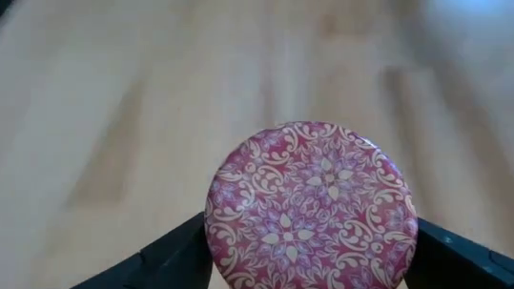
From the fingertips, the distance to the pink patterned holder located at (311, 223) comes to 1 in.
